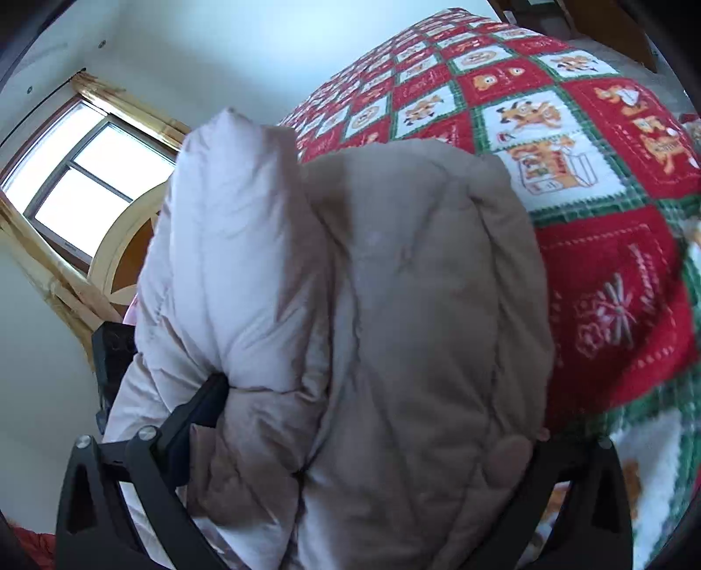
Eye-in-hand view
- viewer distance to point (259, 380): 8.1 cm.
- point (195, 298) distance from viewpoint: 8.9 cm.
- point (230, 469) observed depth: 6.8 cm.
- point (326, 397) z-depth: 8.1 cm.
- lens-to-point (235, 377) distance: 8.6 cm.
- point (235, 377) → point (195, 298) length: 3.2 cm.
